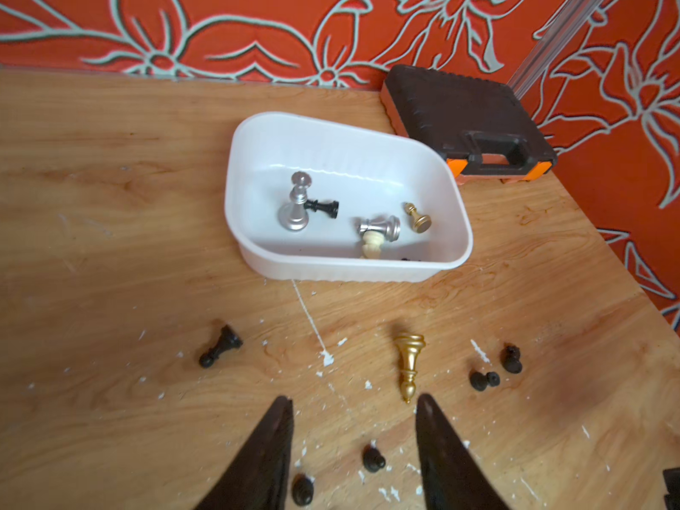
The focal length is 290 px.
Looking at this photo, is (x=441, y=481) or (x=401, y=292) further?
(x=401, y=292)

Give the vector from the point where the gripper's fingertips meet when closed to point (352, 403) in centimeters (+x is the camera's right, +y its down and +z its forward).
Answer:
(0.7, 7.3, 15.7)

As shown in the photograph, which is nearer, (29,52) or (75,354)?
(75,354)

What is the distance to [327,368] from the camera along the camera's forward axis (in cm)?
26.1

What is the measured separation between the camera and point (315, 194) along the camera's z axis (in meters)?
0.340

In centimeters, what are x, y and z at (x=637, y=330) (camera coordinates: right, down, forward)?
(43.6, 10.4, 40.1)

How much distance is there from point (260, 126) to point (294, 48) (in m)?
0.201

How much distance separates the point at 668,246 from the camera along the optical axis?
47.1cm

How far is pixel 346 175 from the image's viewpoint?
363mm

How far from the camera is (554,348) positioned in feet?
1.127

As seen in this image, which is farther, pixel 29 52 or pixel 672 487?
pixel 29 52

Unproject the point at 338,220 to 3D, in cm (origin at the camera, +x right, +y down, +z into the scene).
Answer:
(0.0, -3.9, 33.4)

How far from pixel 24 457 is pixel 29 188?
201 mm

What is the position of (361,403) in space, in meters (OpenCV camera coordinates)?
(0.020, 0.122, 0.255)

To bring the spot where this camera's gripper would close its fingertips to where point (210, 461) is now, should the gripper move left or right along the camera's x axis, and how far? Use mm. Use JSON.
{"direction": "left", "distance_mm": 96}

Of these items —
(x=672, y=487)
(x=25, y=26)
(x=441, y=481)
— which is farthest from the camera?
(x=25, y=26)

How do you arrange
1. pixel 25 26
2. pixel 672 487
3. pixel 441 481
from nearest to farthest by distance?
pixel 441 481 → pixel 672 487 → pixel 25 26

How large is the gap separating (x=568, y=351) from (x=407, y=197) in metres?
0.270

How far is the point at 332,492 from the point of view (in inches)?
8.70

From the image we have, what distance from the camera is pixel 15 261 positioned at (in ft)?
0.767

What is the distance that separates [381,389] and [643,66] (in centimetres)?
66.5

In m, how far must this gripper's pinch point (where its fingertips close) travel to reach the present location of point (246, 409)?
0.168

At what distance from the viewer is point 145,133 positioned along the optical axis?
318 mm

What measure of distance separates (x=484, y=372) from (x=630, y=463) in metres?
0.188

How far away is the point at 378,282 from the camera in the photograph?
1.037 ft

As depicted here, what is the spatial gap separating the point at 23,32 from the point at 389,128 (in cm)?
43.4

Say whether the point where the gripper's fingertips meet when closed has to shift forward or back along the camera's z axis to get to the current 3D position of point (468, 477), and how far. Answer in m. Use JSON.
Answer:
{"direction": "back", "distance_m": 0.034}
